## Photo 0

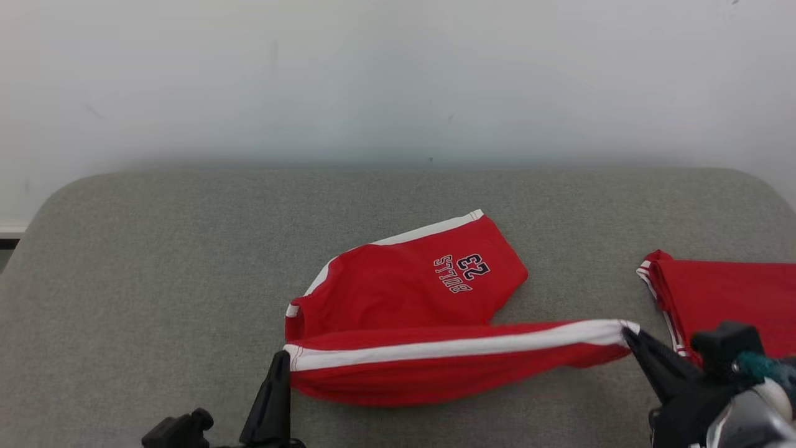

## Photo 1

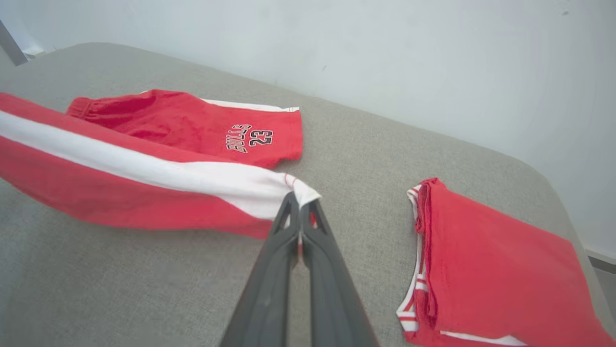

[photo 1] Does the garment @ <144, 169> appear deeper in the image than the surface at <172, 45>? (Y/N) N
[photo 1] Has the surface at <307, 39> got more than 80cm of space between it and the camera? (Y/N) N
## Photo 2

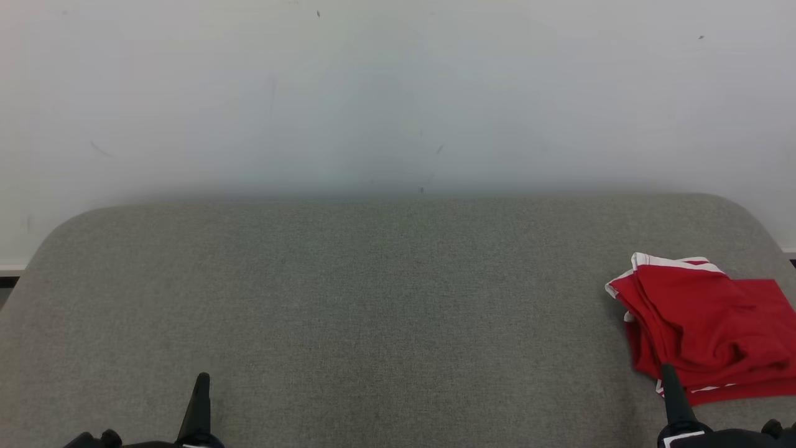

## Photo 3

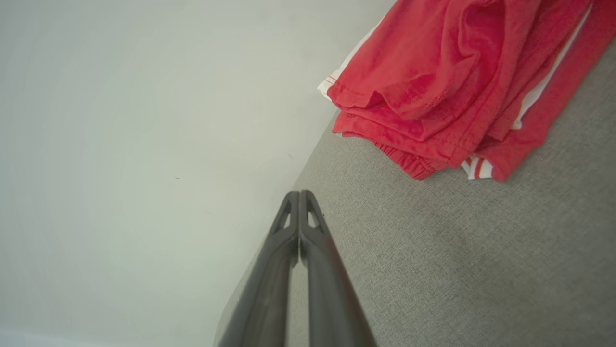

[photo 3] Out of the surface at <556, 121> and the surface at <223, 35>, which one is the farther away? The surface at <223, 35> is more distant.
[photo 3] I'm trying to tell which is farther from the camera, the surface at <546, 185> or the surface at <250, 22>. It would be the surface at <250, 22>.
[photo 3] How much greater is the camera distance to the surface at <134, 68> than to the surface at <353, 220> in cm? The surface at <134, 68> sits 24.0cm further back.
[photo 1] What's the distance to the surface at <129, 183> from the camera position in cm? About 15.7cm.
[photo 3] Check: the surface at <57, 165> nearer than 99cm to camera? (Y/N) Y
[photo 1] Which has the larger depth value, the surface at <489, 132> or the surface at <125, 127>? My answer is the surface at <489, 132>.
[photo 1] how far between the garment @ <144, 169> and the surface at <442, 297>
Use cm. I'd say 25.4cm.
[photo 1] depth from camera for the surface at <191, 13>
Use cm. The depth is 56.1cm.
